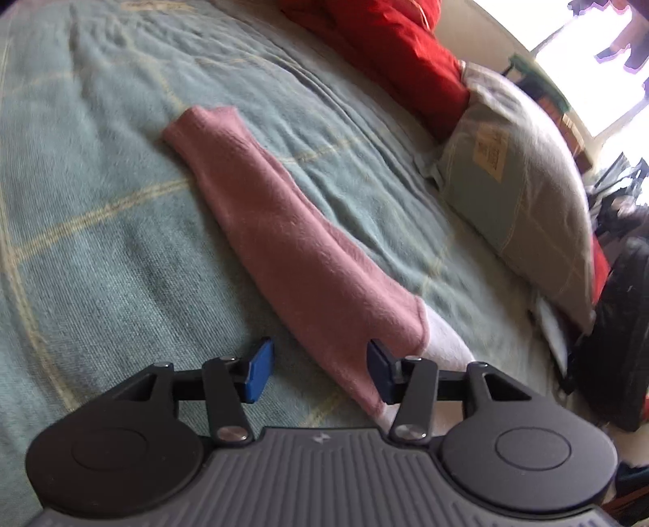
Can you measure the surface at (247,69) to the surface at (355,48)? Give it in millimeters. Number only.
327
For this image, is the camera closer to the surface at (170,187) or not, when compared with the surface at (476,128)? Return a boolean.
True
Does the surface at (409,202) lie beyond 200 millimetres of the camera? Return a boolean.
True
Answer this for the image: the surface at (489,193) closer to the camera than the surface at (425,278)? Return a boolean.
False
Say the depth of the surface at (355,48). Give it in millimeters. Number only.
472
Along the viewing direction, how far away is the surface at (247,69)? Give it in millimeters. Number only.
276
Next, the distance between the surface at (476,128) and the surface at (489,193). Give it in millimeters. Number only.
125
